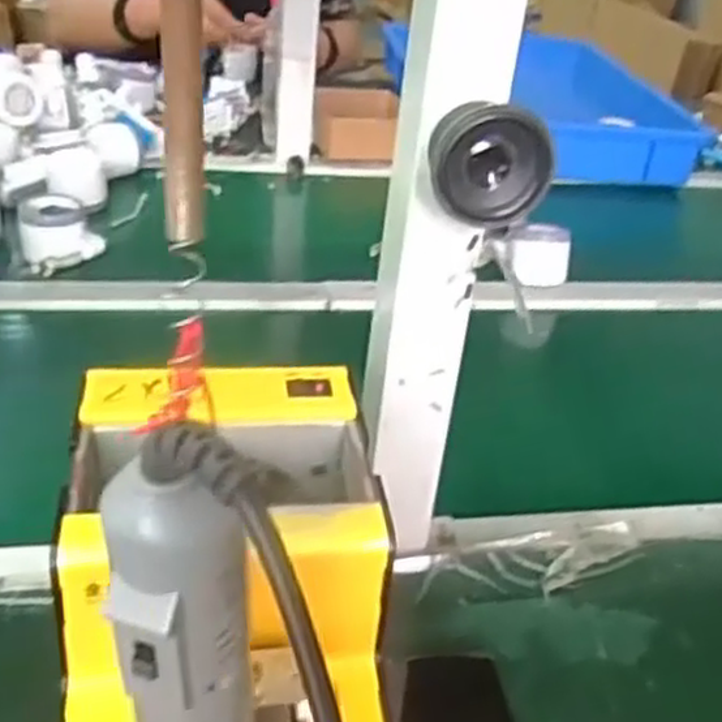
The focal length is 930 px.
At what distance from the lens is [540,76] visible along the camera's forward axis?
1625mm

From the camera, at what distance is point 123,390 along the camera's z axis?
1.381ft

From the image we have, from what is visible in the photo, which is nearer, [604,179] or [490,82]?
[490,82]

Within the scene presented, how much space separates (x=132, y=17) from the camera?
4.824ft

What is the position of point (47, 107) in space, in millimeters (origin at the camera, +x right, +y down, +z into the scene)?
(-358, -290, 1067)

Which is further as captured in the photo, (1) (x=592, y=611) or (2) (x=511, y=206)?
(1) (x=592, y=611)

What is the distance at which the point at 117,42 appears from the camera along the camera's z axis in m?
1.49

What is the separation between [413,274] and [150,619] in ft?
0.89

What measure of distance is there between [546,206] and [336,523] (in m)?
1.03

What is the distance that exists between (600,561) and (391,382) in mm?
174

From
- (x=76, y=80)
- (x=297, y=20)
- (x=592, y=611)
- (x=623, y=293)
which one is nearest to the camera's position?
(x=592, y=611)

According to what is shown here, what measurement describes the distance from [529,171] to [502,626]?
0.26 metres

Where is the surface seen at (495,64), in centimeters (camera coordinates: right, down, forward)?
(5.9, -13.0, 40.3)

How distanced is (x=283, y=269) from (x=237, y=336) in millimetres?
203

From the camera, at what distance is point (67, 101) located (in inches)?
42.63

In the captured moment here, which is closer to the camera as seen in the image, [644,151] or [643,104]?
[644,151]

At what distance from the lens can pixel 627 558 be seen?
0.55m

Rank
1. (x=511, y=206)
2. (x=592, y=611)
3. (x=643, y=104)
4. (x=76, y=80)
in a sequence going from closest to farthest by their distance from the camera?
1. (x=511, y=206)
2. (x=592, y=611)
3. (x=76, y=80)
4. (x=643, y=104)

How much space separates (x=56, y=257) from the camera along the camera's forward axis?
33.08 inches

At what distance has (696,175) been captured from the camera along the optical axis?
4.272ft

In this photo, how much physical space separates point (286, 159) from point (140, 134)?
6.70 inches

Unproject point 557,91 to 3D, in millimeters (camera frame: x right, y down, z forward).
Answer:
(344, -472, 1603)

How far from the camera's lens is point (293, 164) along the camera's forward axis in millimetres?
1109
